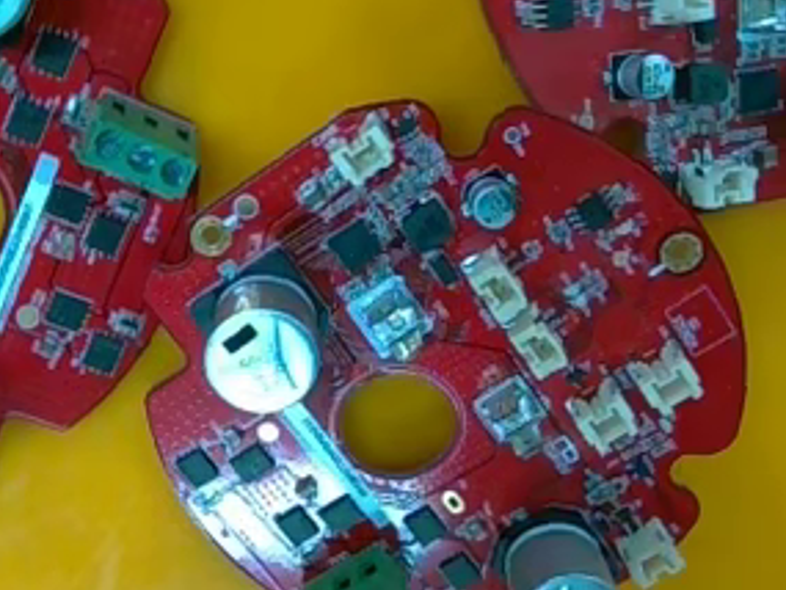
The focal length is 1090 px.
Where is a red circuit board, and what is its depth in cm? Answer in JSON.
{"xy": [608, 263], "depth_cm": 16.1}
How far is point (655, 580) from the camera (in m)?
0.172
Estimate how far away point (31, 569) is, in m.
0.183
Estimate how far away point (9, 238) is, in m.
0.164
